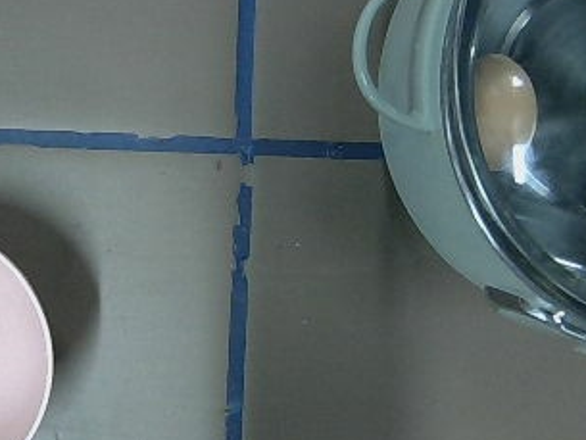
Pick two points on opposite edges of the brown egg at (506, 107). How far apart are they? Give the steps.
Physical size ≈ 5.5 cm
Edges: (506, 56), (506, 166)
Size in pixels = 166 - 56 = 110 px
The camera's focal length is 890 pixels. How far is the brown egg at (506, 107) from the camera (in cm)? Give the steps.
Depth = focal length × physical size / size in pixels = 890 × 5.5 / 110 = 44.5 cm
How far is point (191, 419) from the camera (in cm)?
52.9
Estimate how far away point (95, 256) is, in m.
0.523
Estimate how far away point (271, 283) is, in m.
0.524
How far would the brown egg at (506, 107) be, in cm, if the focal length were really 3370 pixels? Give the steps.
Depth = focal length × physical size / size in pixels = 3370 × 5.5 / 110 = 168.5 cm
